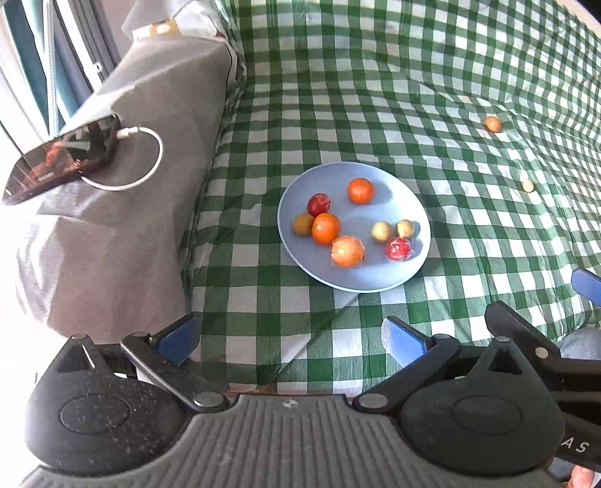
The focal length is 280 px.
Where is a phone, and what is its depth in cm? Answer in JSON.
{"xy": [78, 153], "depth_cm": 20.2}
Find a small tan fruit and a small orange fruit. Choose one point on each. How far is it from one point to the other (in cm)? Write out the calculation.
Small tan fruit: at (303, 221), depth ~ 33.9 cm
Small orange fruit: at (326, 224), depth ~ 32.2 cm
Gap in the image plane ~ 2.7 cm
Depth gap = 33.9 - 32.2 = 1.7 cm
Distance = sqrt(gap in the image plane**2 + depth gap**2) = sqrt(2.7**2 + 1.7**2) = 3.2 cm
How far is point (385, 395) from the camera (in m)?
0.061
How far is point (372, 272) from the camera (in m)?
0.323
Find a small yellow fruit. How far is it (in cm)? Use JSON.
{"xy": [405, 229], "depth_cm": 33.7}
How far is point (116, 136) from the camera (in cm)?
21.7
